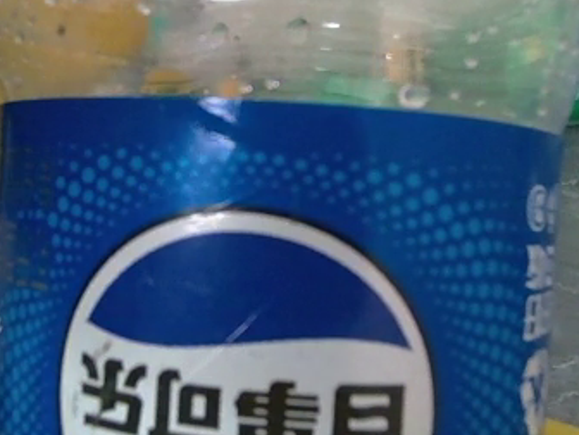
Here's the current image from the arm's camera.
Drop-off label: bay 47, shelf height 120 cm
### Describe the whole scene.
A clear plastic bottle with a blue label fills most of the view, and the label has a dotted pattern, a round white-edged emblem and dark Chinese characters. Droplets or bubbles dot the clear plastic above the label. Blurry yellow and green shapes show through it, and a grey surface is visible on the right.

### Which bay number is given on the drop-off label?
The drop-off label gives bay 47.

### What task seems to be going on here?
The camera seems to be getting a close look at an item, perhaps to pick it up or sort it, but the photo doesn't show the task clearly.

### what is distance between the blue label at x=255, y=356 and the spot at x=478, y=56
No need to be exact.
Approximately 3 cm

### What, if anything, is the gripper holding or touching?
No gripper fingers are in view, so the photo doesn't show it holding or touching anything.

